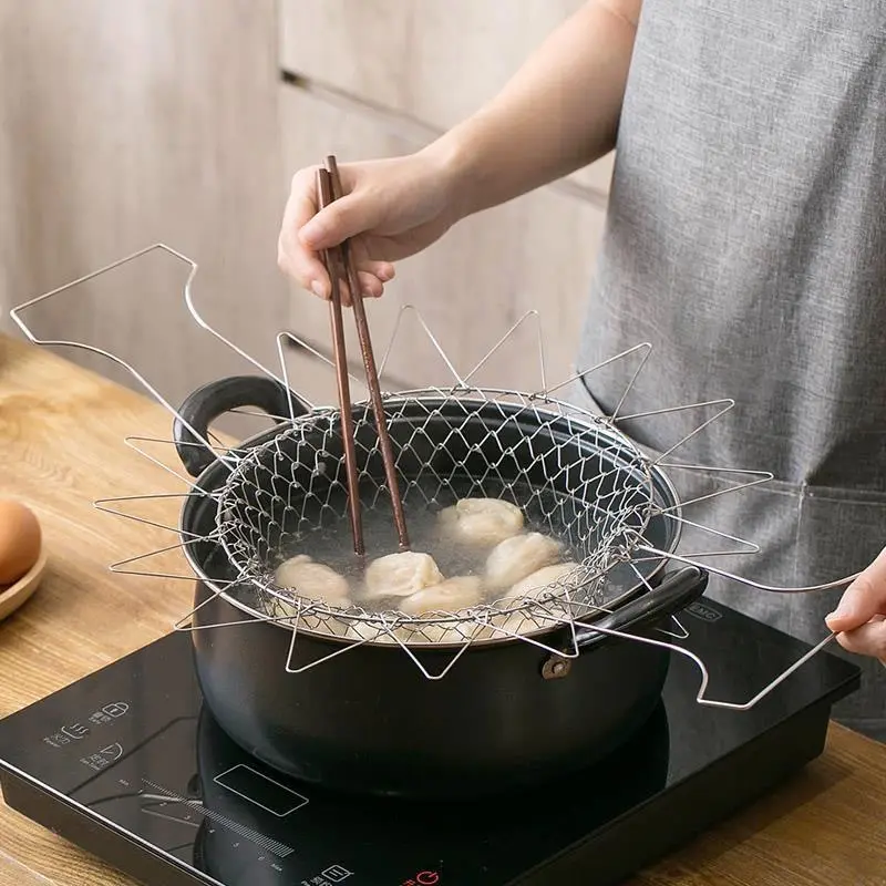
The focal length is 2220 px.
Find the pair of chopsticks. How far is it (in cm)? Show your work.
Position in the image: (340, 359)
Edge pixels: (327, 160), (363, 552)
Apparent size = √((363 − 327)² + (552 − 160)²) = 394 px
Actual size ≈ 20.0 cm
Depth = focal length × actual size ÷ apparent size = 2220 × 20.0 ÷ 394 = 112.7 cm
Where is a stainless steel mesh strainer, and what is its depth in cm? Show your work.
Position in the image: (430, 476)
Edge pixels: (18, 323), (855, 576)
Apparent size = √((855 − 18)² + (576 − 323)²) = 874 px
Actual size ≈ 44.0 cm
Depth = focal length × actual size ÷ apparent size = 2220 × 44.0 ÷ 874 = 111.8 cm
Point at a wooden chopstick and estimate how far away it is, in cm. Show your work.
Position in the image: (369, 368)
Edge pixels: (329, 158), (405, 547)
Apparent size = √((405 − 329)² + (547 − 158)²) = 396 px
Actual size ≈ 20.0 cm
Depth = focal length × actual size ÷ apparent size = 2220 × 20.0 ÷ 396 = 112.1 cm
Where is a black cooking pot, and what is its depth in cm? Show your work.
Position in the image: (388, 691)
Edge pixels: (197, 611), (649, 713)
Apparent size = √((649 − 197)² + (713 − 611)²) = 463 px
Actual size ≈ 20.5 cm
Depth = focal length × actual size ÷ apparent size = 2220 × 20.5 ÷ 463 = 98.3 cm
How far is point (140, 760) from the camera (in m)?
1.025
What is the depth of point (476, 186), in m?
1.319
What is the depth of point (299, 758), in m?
0.994
